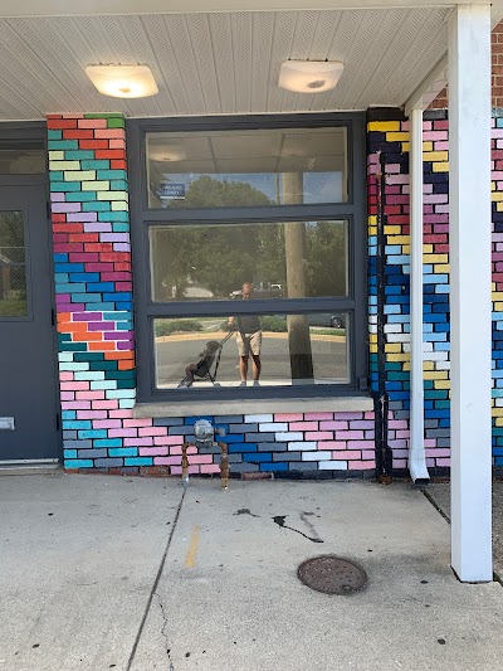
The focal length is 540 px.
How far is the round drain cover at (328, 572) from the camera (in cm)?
284.2
